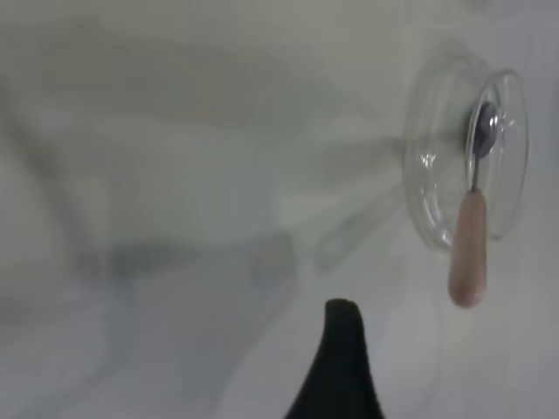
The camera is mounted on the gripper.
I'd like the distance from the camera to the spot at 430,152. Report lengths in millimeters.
250mm or so.
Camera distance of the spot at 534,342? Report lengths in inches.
Approximately 15.7in.
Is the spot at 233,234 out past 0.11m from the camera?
Yes.
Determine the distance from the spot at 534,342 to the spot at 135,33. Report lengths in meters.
approx 0.372m
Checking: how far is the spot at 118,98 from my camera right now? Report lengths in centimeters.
About 13.0cm from the camera.
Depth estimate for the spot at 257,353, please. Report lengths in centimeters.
17.6cm.
